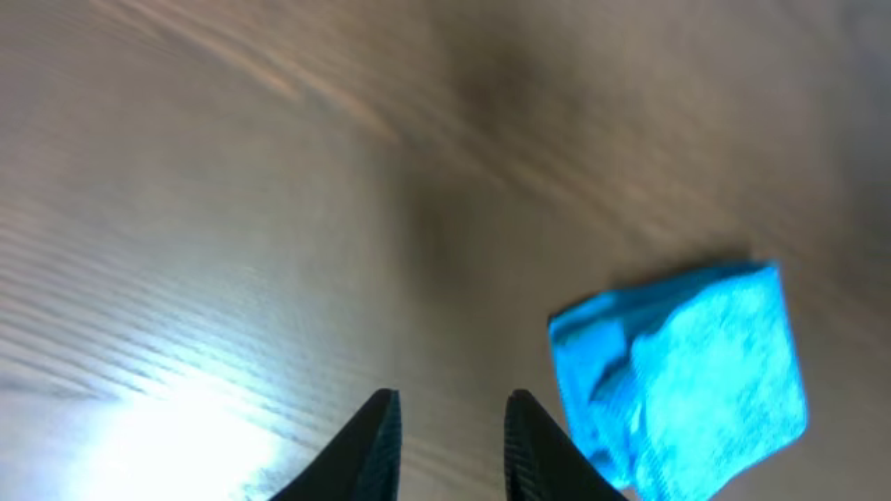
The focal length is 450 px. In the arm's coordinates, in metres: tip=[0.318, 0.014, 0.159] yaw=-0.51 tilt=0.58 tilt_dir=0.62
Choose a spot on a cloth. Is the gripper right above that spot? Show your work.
Cloth: at (678, 376)
Spot straight below the gripper: (366, 327)
Gap right in the picture ≈ 0.176 m
Gap up in the picture ≈ -0.028 m
Picture right, in the arm's axes = (cos(yaw), sin(yaw)) = (cos(-0.51), sin(-0.51)) = (0.873, -0.488)
Picture up, in the arm's axes = (-sin(yaw), cos(yaw)) = (0.488, 0.873)
Move = gap right × picture right + gap up × picture up = 0.176 × (0.873, -0.488) + (-0.028) × (0.488, 0.873) = (0.140, -0.110) m
Target = tip + move = (0.318, 0.014) + (0.140, -0.110) = (0.458, -0.096) m
Length of the move = √(0.140² + (-0.110)²) = 0.178 m
Lined up (within 0.02 m)? 0.178 ≥ 0.02, so no
